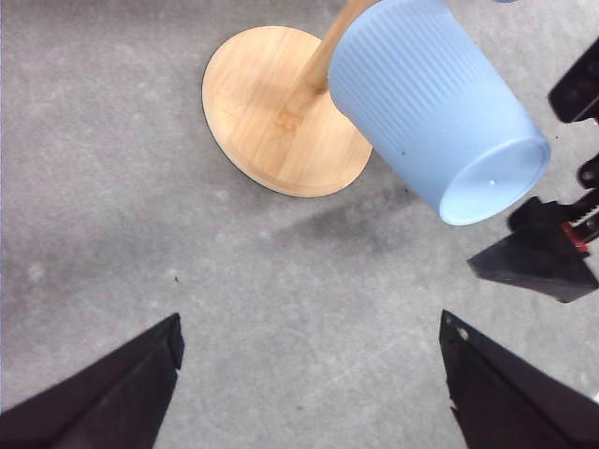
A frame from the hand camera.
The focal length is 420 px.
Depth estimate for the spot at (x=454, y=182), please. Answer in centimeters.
around 18.9cm

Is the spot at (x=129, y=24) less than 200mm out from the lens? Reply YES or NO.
NO

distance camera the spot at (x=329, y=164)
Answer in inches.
around 13.8in

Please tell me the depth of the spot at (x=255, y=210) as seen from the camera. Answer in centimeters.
around 32.5cm

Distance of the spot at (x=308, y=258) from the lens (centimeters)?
around 33.3cm

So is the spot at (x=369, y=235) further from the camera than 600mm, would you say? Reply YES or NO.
NO

